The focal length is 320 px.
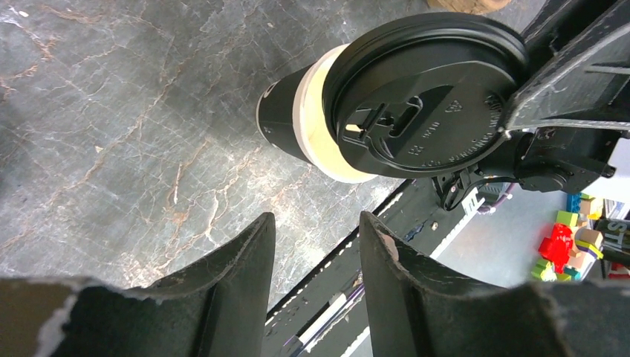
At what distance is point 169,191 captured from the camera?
10.17 inches

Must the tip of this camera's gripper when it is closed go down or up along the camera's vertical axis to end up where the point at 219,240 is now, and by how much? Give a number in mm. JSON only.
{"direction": "down", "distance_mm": 36}

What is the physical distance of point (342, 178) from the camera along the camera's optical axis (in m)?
0.21

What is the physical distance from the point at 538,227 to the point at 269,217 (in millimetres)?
643

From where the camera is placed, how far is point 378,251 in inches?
3.96

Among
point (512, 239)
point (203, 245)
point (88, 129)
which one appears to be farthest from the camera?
point (512, 239)

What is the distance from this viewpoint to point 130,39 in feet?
0.75

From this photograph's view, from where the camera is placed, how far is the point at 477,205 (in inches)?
19.28

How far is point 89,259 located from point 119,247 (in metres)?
0.02

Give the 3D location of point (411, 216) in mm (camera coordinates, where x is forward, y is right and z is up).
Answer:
(413, 118, -47)

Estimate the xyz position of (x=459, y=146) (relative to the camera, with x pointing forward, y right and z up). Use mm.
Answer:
(150, 65, 15)

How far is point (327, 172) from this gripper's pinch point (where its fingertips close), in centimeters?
5.8

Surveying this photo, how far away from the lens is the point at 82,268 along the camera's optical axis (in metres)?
0.23

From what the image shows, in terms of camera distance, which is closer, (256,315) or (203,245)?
(256,315)

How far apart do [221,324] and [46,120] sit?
22.5 cm

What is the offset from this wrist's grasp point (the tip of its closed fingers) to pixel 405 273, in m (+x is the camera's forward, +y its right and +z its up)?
(-0.070, 0.023, -0.005)

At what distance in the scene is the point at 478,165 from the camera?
44.0 centimetres

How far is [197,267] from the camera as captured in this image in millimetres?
86

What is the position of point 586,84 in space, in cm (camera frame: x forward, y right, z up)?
(12.6, 10.6, 3.8)

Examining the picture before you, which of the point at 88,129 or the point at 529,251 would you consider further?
the point at 529,251

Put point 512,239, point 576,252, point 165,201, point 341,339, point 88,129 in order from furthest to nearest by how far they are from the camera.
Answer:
point 576,252 → point 512,239 → point 341,339 → point 165,201 → point 88,129

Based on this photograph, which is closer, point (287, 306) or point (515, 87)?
point (515, 87)

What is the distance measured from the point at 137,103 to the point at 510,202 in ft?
1.82

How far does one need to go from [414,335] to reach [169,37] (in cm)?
26.0

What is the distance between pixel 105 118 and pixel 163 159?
4.7cm

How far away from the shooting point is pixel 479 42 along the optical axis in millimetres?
114

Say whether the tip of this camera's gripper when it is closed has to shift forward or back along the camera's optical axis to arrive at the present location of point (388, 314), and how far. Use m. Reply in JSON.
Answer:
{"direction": "back", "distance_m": 0.064}
